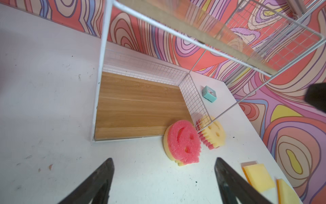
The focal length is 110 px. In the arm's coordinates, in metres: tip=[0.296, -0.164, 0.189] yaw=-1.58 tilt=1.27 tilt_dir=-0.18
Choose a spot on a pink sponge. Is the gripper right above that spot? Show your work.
Pink sponge: at (183, 141)
Where the gripper would land: (116, 194)
Offset right in the image ~ 0.130 m
Offset up in the image ~ 0.102 m
Image right, in the arm's axes = (cos(yaw), sin(yaw)) = (cos(-1.58), sin(-1.58)) = (-0.009, -1.000)
Image up, in the arm's axes = (-sin(yaw), cos(yaw)) = (1.000, -0.009)
Move = offset right * image right + offset up * image up = 0.130 * (-0.009, -1.000) + 0.102 * (1.000, -0.009) = (0.101, -0.131) m
Goal = tip + move = (0.296, -0.164) + (0.101, -0.131) = (0.397, -0.295) m
Distance to move = sqrt(0.101**2 + (-0.131)**2) = 0.165 m
Lined up (within 0.02 m)? 0.165 >= 0.02, so no
